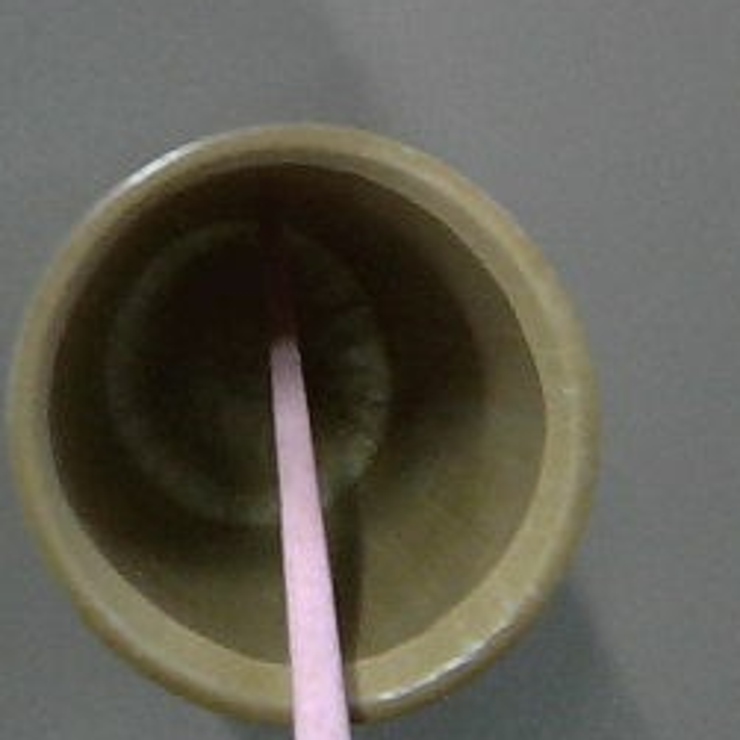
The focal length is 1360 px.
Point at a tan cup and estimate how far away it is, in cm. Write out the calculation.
Location: (39, 420)
Opposite edges: (13, 441), (596, 406)
Size in the image = sqrt((596 - 13)^2 + (441 - 406)^2) = 584 px
Actual size ≈ 8.6 cm
Distance = focal length * actual size / size in the image = 1360 * 8.6 / 584 = 20.0 cm
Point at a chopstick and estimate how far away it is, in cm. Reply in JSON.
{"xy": [302, 591], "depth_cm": 18.5}
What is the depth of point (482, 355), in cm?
22.8
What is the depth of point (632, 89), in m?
0.32
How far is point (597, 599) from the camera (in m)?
0.31
